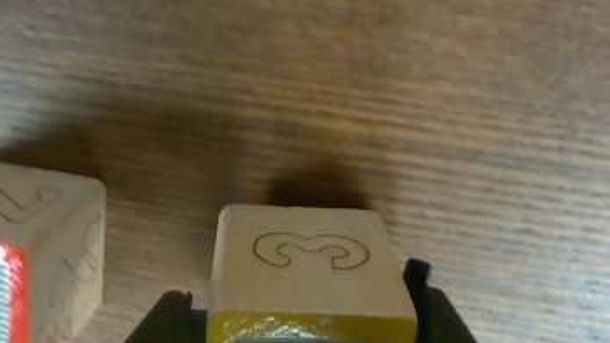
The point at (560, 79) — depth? roughly 0.103 m
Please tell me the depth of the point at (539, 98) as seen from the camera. roughly 0.104 m
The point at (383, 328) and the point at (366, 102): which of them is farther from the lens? the point at (366, 102)
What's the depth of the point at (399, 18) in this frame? roughly 0.101 m
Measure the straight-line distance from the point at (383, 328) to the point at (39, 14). roughly 0.084 m
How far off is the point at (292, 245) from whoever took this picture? roughly 0.095 m
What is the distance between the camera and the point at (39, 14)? roughly 0.105 m
